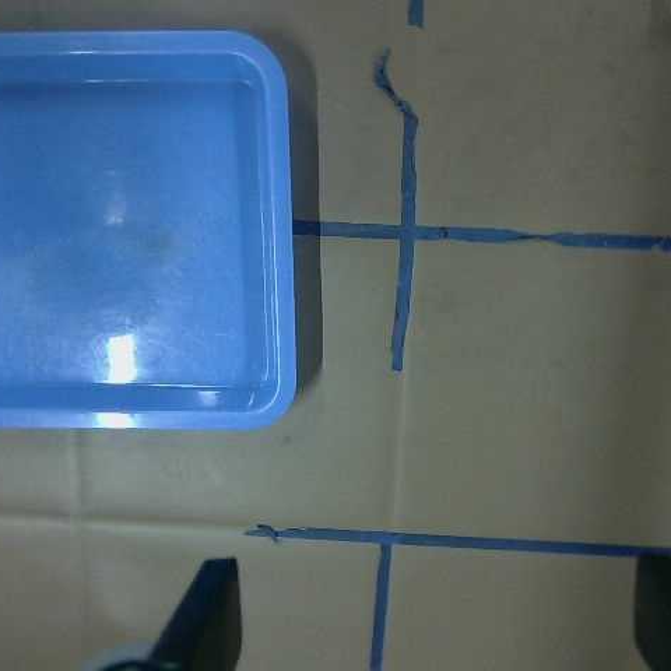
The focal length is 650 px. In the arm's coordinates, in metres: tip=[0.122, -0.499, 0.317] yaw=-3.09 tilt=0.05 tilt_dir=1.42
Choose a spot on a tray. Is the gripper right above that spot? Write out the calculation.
Tray: pixel (113, 224)
Spot straight below the gripper: (407, 342)
Gap right in the picture ≈ -0.209 m
Gap up in the picture ≈ 0.091 m
Picture right, in the arm's axes = (cos(yaw), sin(yaw)) = (cos(-3.09), sin(-3.09)) = (-0.999, -0.052)
Picture up, in the arm's axes = (-sin(yaw), cos(yaw)) = (0.052, -0.999)
Move = gap right · picture right + gap up · picture up = -0.209 · (-0.999, -0.052) + 0.091 · (0.052, -0.999) = (0.214, -0.080) m
Goal = tip + move = (0.122, -0.499) + (0.214, -0.080) = (0.336, -0.579) m
Length of the move = √(0.214² + (-0.080)²) = 0.228 m
Lined up (within 0.02 m)? 0.228 ≥ 0.02, so no
